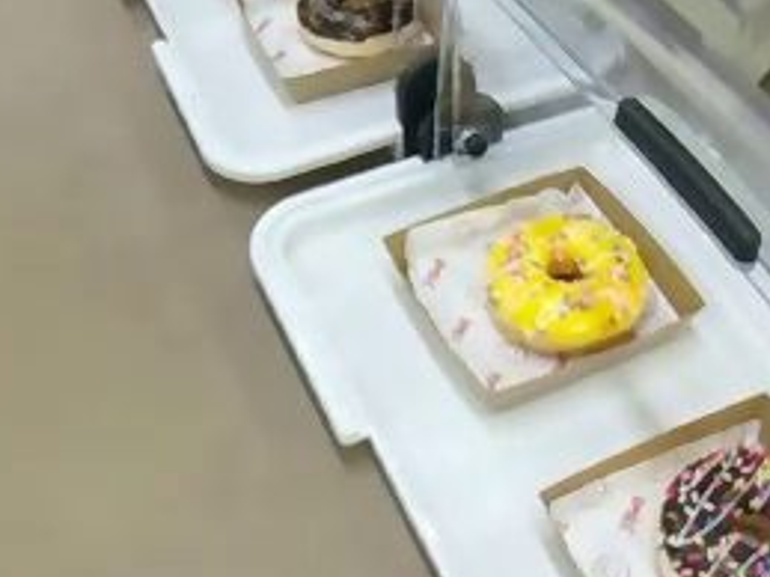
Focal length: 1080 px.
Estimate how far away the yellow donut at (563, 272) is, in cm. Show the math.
Physical span ≈ 9.0 cm
Edge pixels: (489, 284), (646, 284)
Span in the image = 646 − 489 = 157 px
Distance = focal length × physical span / span in the image = 1080 × 9.0 / 157 = 61.9 cm
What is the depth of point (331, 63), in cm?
77.1
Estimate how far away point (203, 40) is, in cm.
81.1
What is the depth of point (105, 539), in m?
0.561
